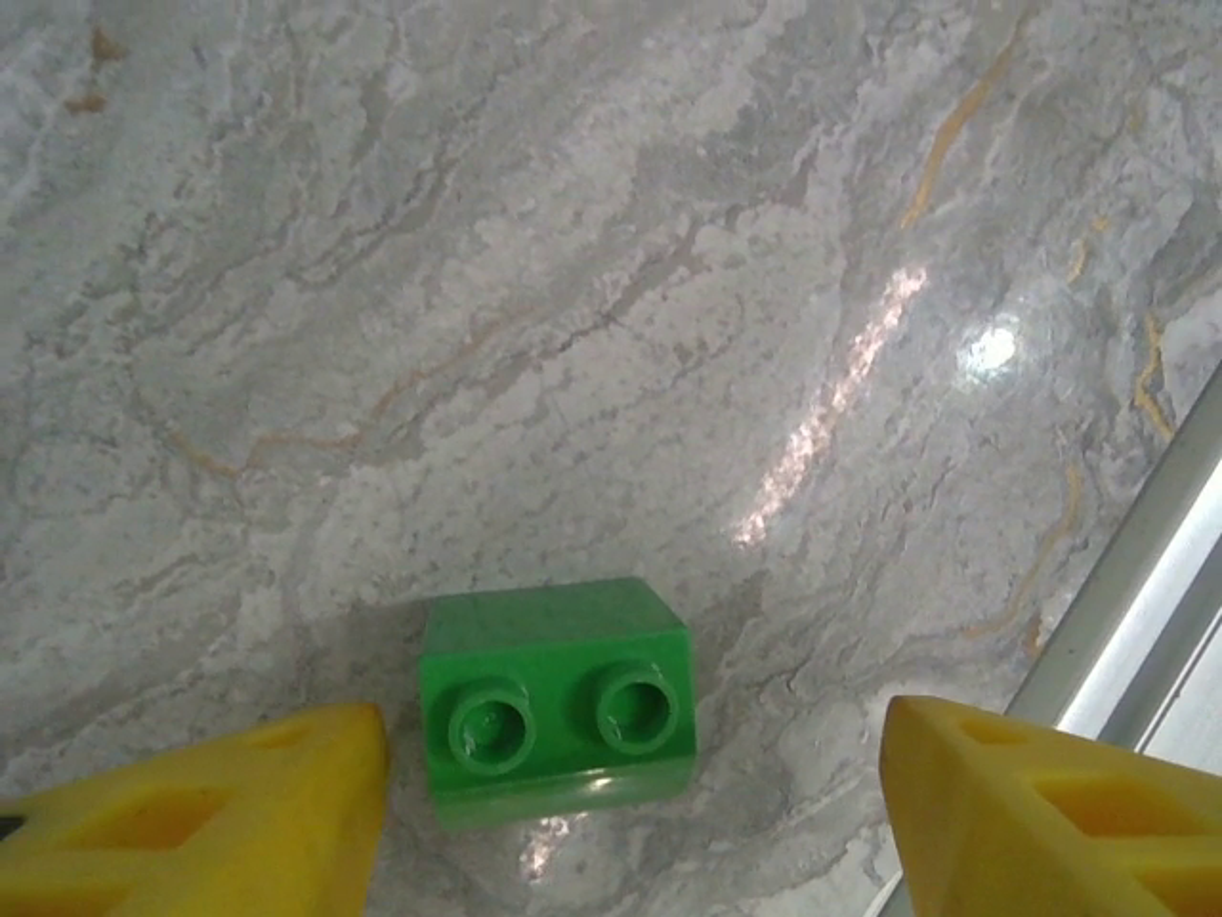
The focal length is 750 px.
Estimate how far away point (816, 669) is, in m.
0.12
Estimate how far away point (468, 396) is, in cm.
11.0
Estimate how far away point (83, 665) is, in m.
0.10
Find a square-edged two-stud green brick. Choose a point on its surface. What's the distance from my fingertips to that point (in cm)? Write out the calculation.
Where the fingertips would meet: pixel (630, 741), depth ≈ 9.3 cm
Square-edged two-stud green brick: pixel (558, 698), depth ≈ 8.5 cm
Ahead = object depth - fingertip depth = 8.5 - 9.3 = -0.8 cm
Right of the fingertips ≈ -0.8 cm
Down from the fingertips ≈ -0.8 cm
Total distance = √(ahead² + right² + down²) = √((-0.8)² + (-0.8)² + (-0.8)²) = 1.4 cm
